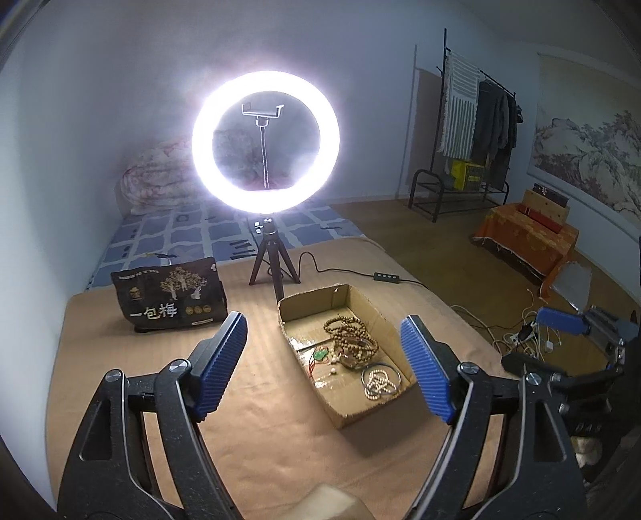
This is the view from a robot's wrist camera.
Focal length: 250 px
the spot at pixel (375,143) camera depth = 1.918m
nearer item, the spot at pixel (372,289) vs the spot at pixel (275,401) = the spot at pixel (275,401)
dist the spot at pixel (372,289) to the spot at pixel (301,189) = 0.312m
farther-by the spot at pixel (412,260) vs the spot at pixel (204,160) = 1.004m
